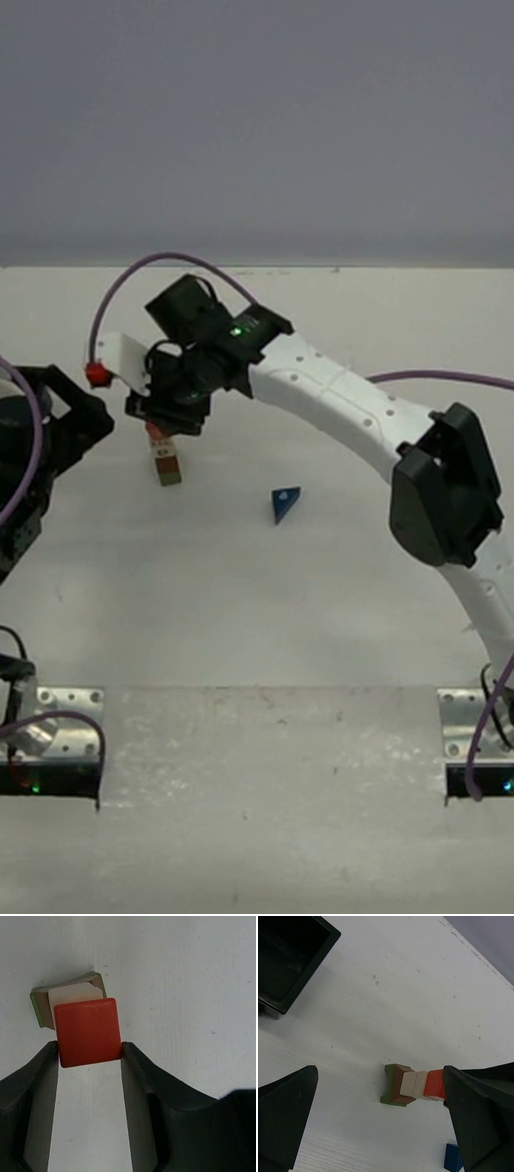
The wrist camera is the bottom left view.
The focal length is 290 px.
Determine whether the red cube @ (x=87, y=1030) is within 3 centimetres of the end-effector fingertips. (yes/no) Yes.
